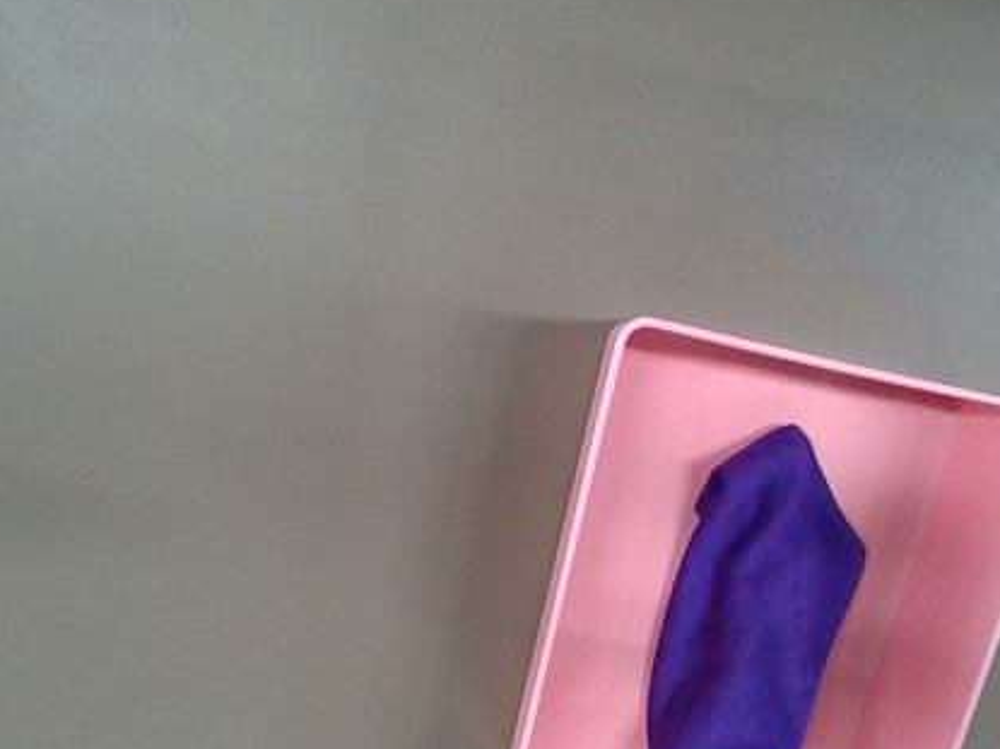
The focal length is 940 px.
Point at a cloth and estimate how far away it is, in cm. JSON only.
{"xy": [753, 622], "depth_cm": 56.7}
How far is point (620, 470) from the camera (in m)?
0.566
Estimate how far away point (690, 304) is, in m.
0.546
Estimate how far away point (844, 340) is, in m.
0.556
